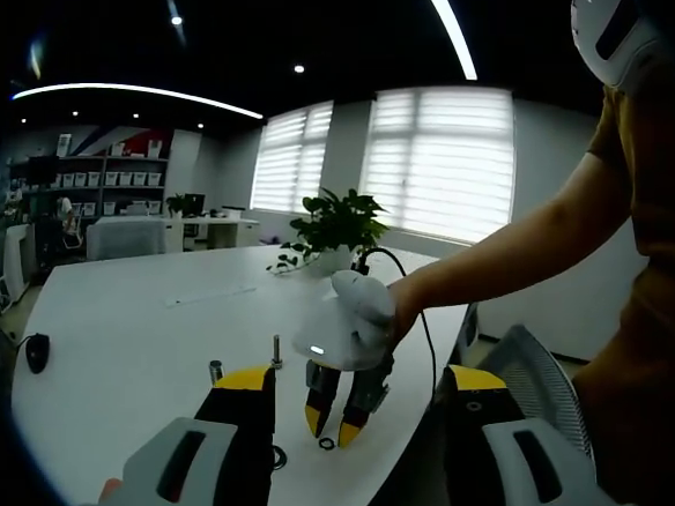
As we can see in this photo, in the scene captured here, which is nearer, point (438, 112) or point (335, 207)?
point (335, 207)

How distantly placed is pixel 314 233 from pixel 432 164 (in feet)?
6.298

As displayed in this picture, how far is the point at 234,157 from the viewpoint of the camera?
4.648 metres

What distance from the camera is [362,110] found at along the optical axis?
277.3 cm

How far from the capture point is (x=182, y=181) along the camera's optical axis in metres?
4.323

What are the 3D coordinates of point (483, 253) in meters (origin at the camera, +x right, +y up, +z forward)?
(0.155, 0.001, 0.227)

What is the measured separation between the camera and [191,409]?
0.747ft

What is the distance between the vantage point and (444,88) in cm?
212.8

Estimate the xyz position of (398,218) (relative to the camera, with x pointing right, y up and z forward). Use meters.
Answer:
(0.657, 0.375, 2.589)

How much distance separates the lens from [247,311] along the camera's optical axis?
1.845 ft

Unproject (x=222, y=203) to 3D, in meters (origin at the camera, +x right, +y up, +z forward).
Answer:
(-2.534, 1.094, 4.896)

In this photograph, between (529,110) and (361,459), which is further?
(529,110)

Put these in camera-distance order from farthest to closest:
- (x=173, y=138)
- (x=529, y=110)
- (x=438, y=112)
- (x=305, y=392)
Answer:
(x=173, y=138) → (x=438, y=112) → (x=529, y=110) → (x=305, y=392)

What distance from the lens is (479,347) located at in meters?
1.819

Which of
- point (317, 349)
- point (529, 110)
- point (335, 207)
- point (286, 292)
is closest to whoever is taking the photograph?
point (317, 349)

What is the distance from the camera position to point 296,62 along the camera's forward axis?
2.552 meters

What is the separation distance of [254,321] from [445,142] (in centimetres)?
252.0

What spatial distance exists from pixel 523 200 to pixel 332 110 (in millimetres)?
2706

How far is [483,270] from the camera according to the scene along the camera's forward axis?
223 mm

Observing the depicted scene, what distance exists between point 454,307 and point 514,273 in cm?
62.8

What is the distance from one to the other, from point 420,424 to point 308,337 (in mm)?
236

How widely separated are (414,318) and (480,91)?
112.35 inches

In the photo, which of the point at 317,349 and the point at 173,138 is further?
the point at 173,138
